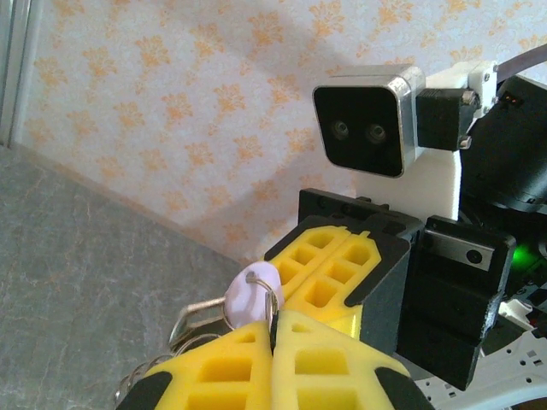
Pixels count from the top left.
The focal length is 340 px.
**Question:** Please tell me the depth of the spot at (21, 177) as seen from the camera.
**Answer:** 574 mm

**Question:** Checking: how far is the lilac-headed key at (249, 297) from my camera right now?
**Answer:** 104 mm

**Question:** Estimate how far from the lens the spot at (329, 343) is.
**Answer:** 74 mm

**Question:** the depth at the spot at (450, 99)?
**Answer:** 123 mm

**Question:** Let me check the distance from the spot at (450, 99) to the lilac-headed key at (249, 297).
**Answer:** 101 mm

